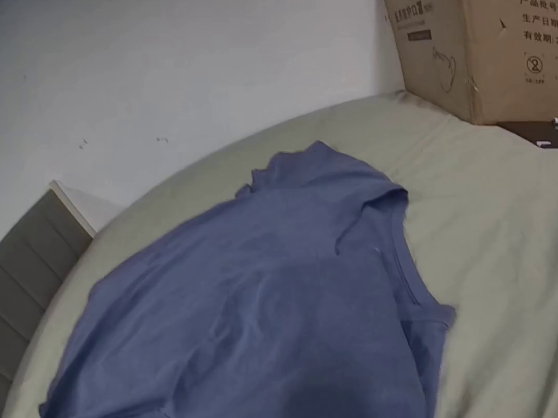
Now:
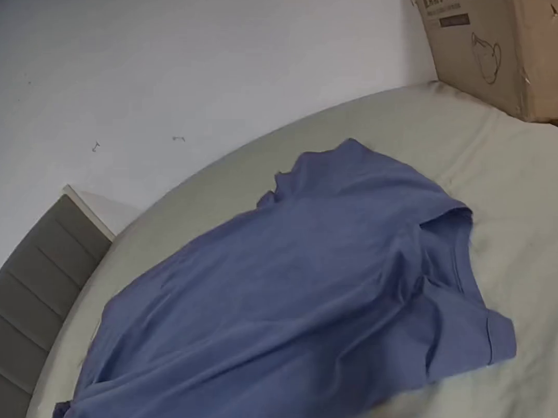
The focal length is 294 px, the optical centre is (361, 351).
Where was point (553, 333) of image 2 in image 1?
[466, 273]
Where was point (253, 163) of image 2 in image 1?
[231, 163]
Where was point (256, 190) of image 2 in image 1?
[234, 183]
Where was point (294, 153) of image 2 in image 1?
[269, 153]
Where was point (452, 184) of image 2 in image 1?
[398, 174]
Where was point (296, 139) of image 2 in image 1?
[271, 141]
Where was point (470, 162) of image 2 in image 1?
[416, 158]
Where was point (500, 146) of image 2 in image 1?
[445, 145]
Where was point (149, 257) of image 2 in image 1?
[134, 244]
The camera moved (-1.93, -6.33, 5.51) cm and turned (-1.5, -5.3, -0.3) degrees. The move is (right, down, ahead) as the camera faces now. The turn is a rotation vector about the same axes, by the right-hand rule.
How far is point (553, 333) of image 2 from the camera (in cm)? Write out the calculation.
Same point in image 1: (466, 273)
Lens distortion: too large to triangulate
Depth by eye ≈ 18.1 cm
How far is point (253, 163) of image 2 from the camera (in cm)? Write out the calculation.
Same point in image 1: (231, 163)
Lens distortion: too large to triangulate
Depth by eye ≈ 60.3 cm
